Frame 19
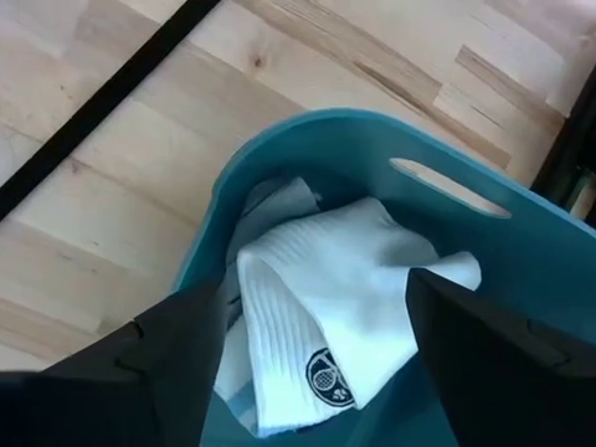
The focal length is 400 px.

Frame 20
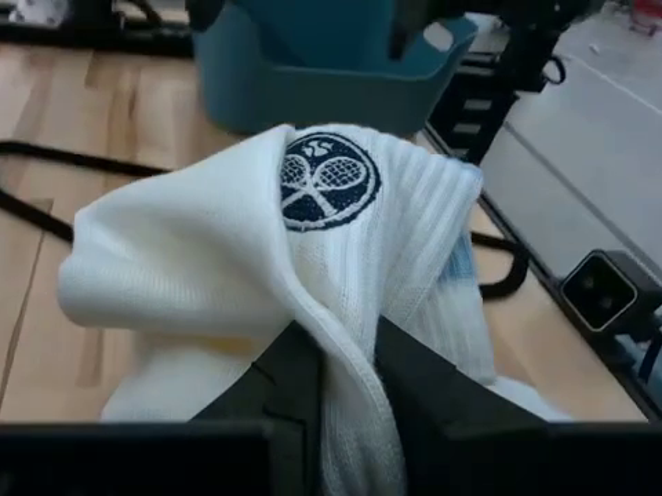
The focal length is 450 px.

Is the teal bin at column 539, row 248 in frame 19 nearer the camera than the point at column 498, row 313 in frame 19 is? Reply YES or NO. NO
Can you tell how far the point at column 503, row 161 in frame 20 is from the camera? Approximately 235.9 cm.
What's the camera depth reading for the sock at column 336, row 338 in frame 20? I'd say 8.0 cm.
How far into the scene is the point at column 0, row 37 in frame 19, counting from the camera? Its depth is about 20.1 cm.
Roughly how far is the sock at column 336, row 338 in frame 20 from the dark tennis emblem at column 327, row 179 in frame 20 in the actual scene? Approximately 4.2 cm.
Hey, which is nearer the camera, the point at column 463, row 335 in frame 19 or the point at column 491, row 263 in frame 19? It looks like the point at column 463, row 335 in frame 19 is nearer.
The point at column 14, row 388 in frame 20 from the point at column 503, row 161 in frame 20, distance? It comes to 244.1 cm.
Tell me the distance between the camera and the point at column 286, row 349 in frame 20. It's about 8.3 cm away.
